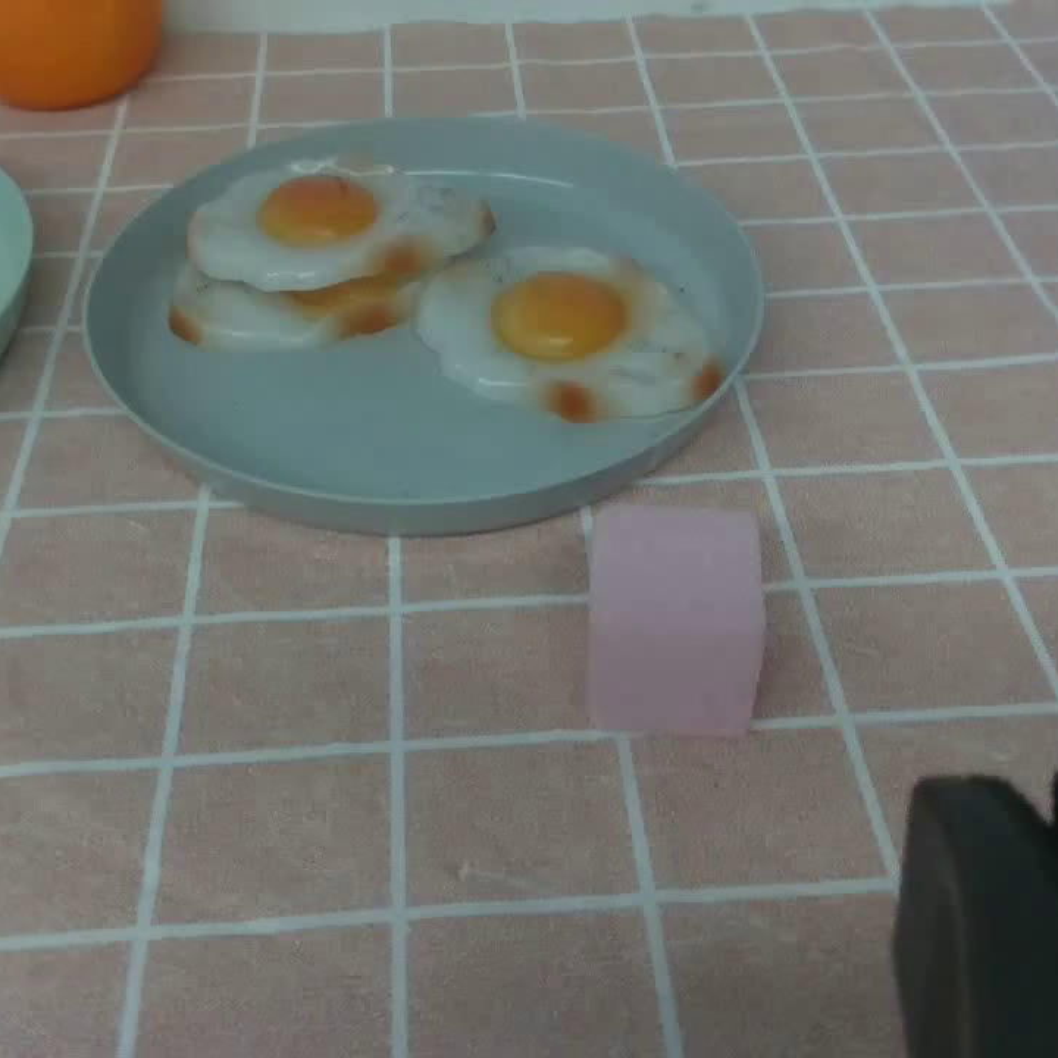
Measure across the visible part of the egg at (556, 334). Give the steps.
True size ≈ 8.1 cm
Edge pixels: (418, 334), (707, 334)
Size in the image = 707 - 418 = 289 px
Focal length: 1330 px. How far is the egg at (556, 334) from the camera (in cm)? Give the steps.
Depth = focal length × true size / size in the image = 1330 × 8.1 / 289 = 37.3 cm
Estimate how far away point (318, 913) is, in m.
0.249
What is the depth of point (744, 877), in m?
0.256
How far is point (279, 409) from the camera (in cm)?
35.0
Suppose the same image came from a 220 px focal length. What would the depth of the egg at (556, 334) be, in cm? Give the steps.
Depth = focal length × true size / size in the image = 220 × 8.1 / 289 = 6.2 cm
